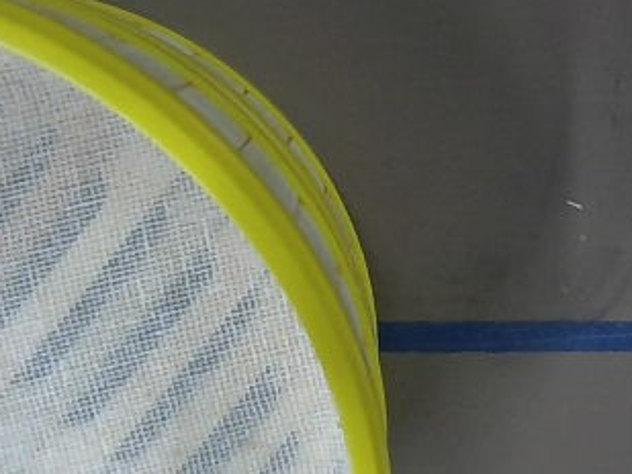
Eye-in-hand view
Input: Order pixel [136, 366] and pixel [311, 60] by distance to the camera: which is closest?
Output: pixel [136, 366]
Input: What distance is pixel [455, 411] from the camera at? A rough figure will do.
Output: 12 inches from the camera.
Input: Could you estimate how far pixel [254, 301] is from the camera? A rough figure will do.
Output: The camera is 8 inches from pixel [254, 301].
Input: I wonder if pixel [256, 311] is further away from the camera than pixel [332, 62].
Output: no
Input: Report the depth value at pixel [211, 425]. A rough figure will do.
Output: Depth: 8 inches.
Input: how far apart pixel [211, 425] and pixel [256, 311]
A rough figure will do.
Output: roughly 1 inch
